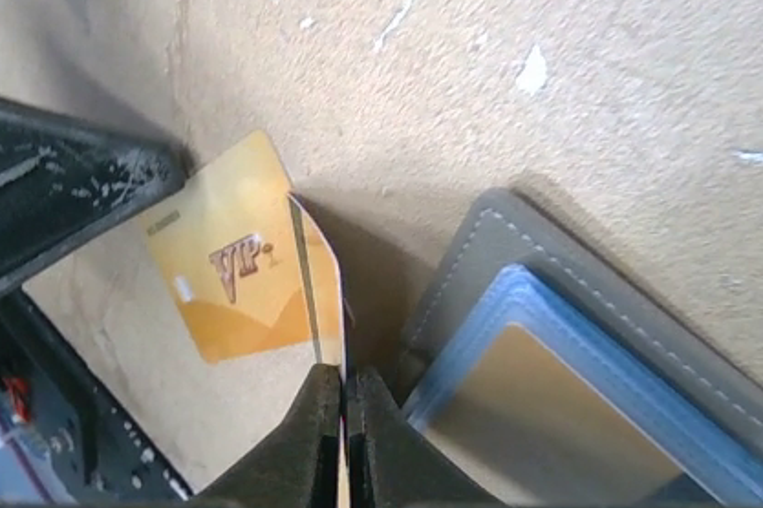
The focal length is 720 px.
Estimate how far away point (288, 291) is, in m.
0.190
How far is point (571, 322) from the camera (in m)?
0.113
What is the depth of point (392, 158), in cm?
14.5
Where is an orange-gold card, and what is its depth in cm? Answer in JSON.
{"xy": [222, 240], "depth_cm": 20.4}
